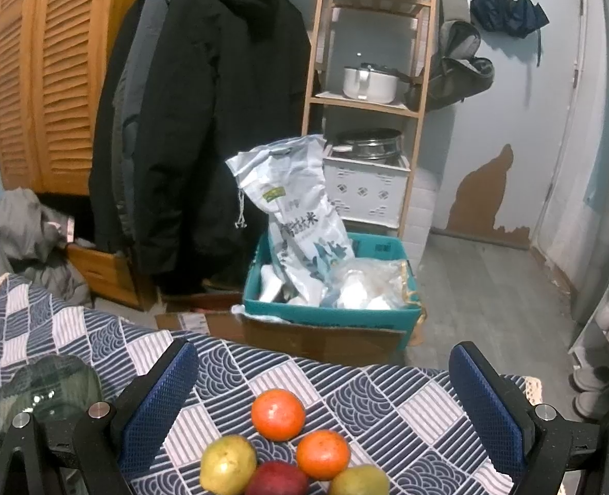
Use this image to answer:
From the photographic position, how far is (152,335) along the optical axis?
1.462 ft

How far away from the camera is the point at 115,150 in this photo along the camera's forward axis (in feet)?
2.02

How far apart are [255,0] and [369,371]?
2.684 feet

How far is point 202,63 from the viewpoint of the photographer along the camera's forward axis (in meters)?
0.56

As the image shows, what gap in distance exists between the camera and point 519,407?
6.3 cm

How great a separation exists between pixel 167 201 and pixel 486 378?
0.68 m

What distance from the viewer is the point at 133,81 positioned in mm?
554

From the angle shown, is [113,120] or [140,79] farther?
[113,120]

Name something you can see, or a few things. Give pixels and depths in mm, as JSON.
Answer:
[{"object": "red apple", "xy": [276, 492], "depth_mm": 242}]

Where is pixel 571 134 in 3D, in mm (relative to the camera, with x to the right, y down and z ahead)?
(1408, -628, 1172)

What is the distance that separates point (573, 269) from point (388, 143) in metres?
1.30

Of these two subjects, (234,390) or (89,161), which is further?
(89,161)

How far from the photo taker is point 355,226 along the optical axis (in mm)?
846

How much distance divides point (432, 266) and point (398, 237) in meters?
0.67

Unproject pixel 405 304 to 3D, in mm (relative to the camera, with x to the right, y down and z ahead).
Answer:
(194, 110, 583)

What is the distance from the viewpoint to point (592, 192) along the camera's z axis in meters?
1.09

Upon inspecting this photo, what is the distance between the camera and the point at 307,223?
2.301 feet

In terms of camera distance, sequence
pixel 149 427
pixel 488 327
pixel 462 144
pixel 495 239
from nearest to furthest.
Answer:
pixel 149 427 < pixel 488 327 < pixel 462 144 < pixel 495 239
